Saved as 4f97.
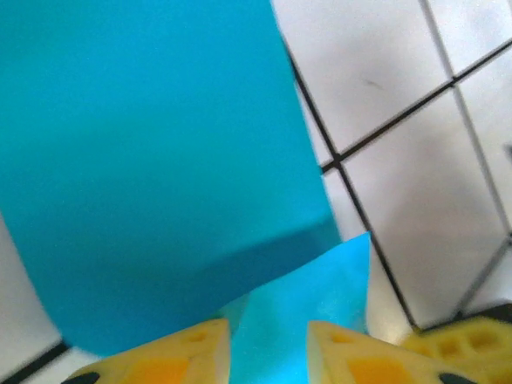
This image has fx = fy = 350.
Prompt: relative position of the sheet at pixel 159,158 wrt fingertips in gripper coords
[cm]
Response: The fingertips need to go 3.2cm left, 4.1cm up and 3.0cm forward.

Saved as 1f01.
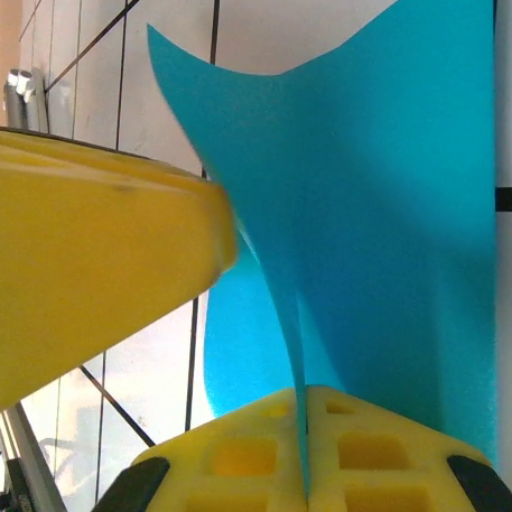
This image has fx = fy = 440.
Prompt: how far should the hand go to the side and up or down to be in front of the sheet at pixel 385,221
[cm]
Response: Slide 1.6cm right and 3.8cm up.

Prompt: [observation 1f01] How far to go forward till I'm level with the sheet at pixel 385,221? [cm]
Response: That'd be 1.3cm.

